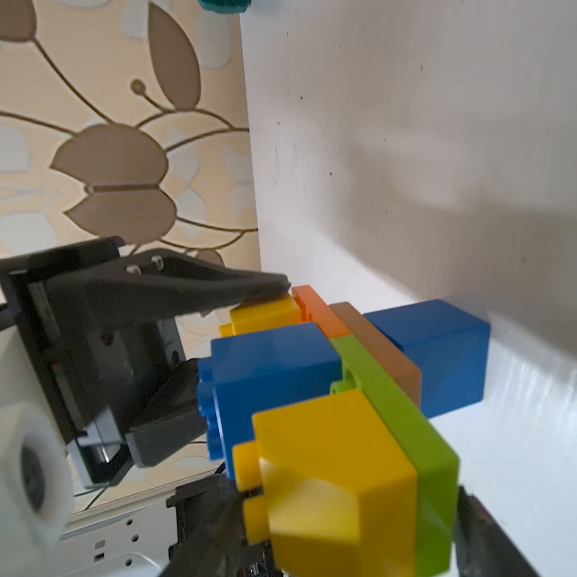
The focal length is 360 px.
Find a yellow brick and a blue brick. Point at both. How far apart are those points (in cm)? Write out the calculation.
Yellow brick: pixel (337, 470), depth ≈ 7.6 cm
Blue brick: pixel (441, 336), depth ≈ 12.7 cm
Offset in the image plane ≈ 4.4 cm
Depth offset = 12.7 - 7.6 = 5.1 cm
Total distance = √(offset in the image plane² + depth offset²) = √(4.4² + 5.1²) = 6.7 cm
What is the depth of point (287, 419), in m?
0.089
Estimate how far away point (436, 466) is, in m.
0.076
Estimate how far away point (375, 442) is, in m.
0.082
